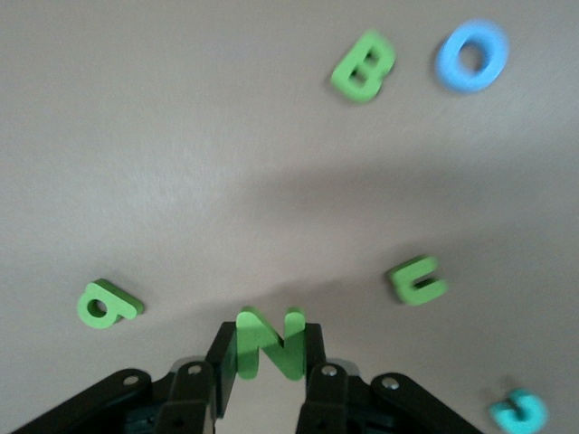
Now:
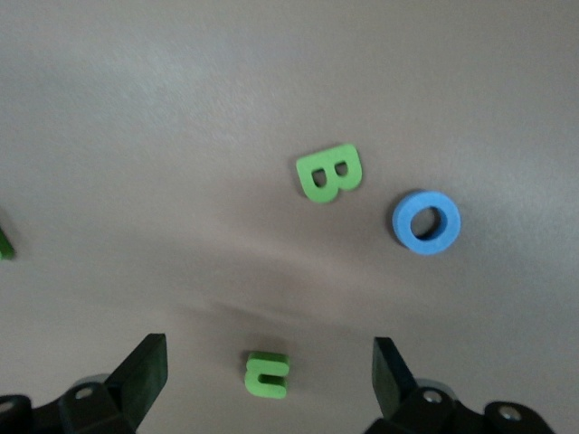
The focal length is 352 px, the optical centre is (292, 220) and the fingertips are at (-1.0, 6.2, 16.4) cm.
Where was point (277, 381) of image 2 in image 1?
[431, 280]
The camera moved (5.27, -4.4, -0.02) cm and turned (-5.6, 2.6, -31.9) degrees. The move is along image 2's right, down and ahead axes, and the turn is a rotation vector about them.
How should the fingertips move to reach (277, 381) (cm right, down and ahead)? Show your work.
Same point in image 1: (431, 280)
Lens distortion: small
Without the rotation = (431, 280) rotated by (5.6, -2.6, 31.9) degrees = (370, 304)
Disparity in x = 370 - 277 = 93 px
Pixels from centre = 370 - 292 = 78 px
Depth = (focal length * move right - pixels from centre * move ahead) / disparity = (352 * 5.27 - 78 * (-0.02)) / 93 = (1855.04 - (-1.56)) / 93 = 1856.6 / 93 = 20.0 cm
Right of the camera = (x - centre x) * depth / focal length = (277 - 292) * 20.0 / 352 = -0.9 cm
Down from the camera = (y - centre y) * depth / focal length = (381 - 220) * 20.0 / 352 = 9.1 cm
From the fingertips = (right, down, depth) - fingertips = (-0.9, 9.1, 20.0) - (-1.0, 6.2, 16.4) = (0.1, 2.9, 3.6) cm
Between the fingers? no
